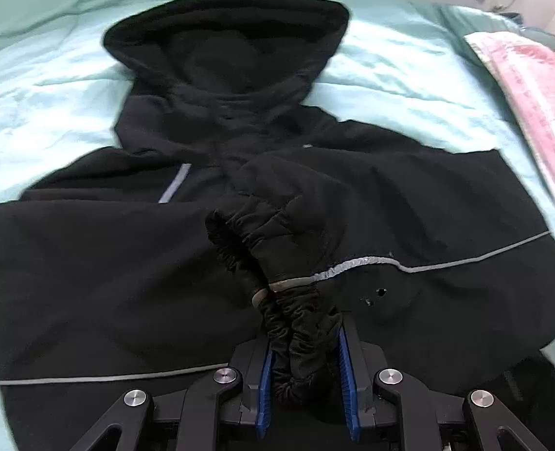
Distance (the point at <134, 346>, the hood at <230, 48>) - 28.8 cm.
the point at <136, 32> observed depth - 25.7 cm.
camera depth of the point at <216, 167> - 24.6 cm.
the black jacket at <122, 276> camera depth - 18.8 cm.
